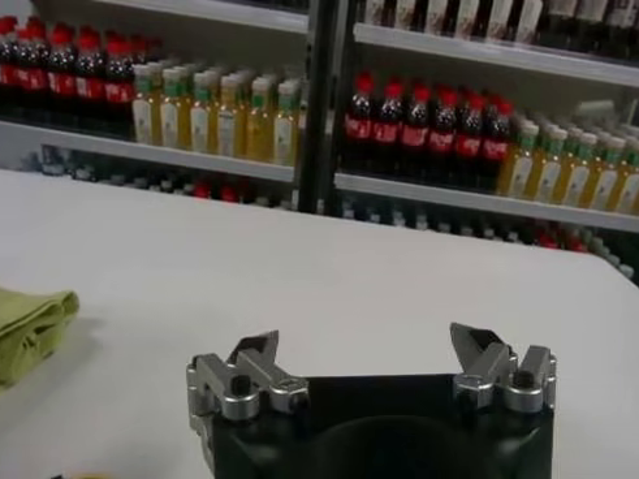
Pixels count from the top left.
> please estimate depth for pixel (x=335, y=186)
111.0 cm
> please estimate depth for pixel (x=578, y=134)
103.8 cm
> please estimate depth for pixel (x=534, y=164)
106.1 cm
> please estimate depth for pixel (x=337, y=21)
92.3 cm
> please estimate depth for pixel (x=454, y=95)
104.3 cm
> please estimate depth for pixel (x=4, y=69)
113.7 cm
